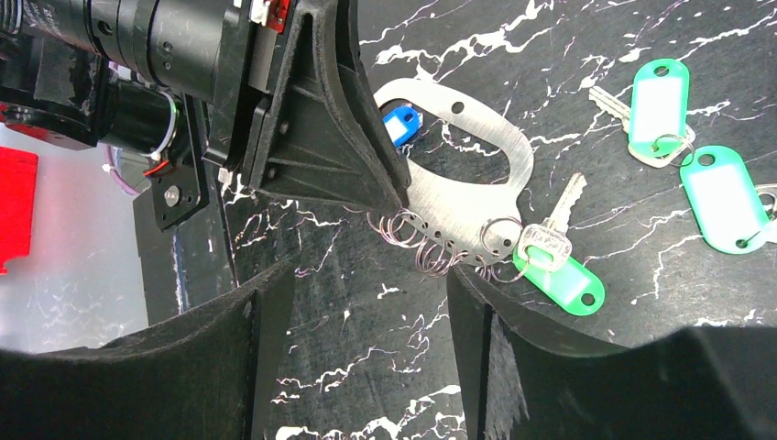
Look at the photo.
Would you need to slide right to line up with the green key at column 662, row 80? yes
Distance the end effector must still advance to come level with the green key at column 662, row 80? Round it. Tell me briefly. 9 centimeters forward.
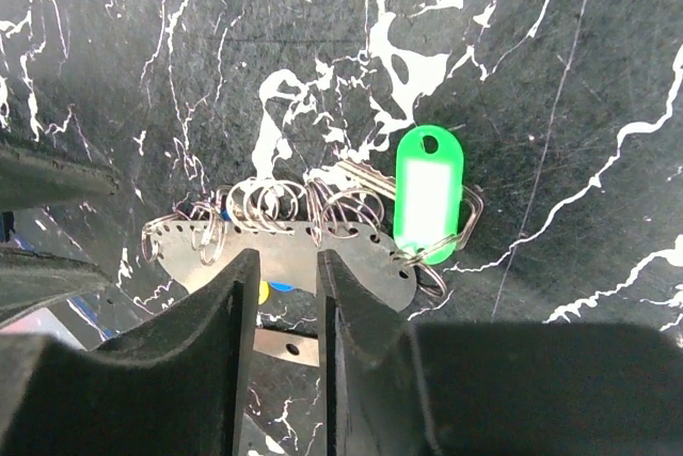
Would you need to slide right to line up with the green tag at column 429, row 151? yes
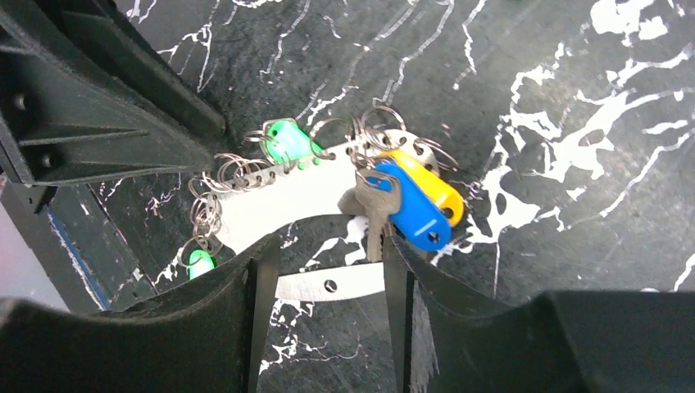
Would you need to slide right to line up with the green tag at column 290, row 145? no
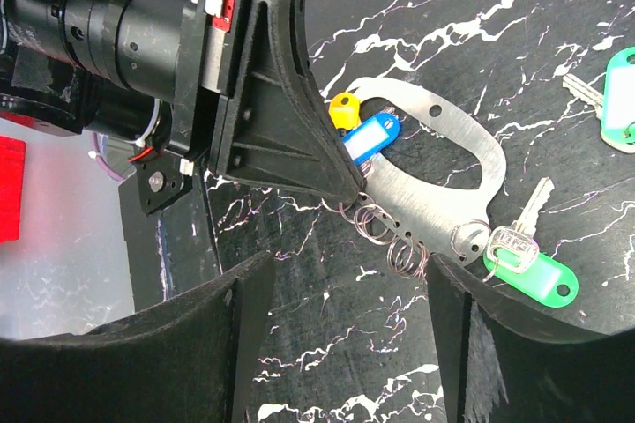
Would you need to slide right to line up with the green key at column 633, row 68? yes
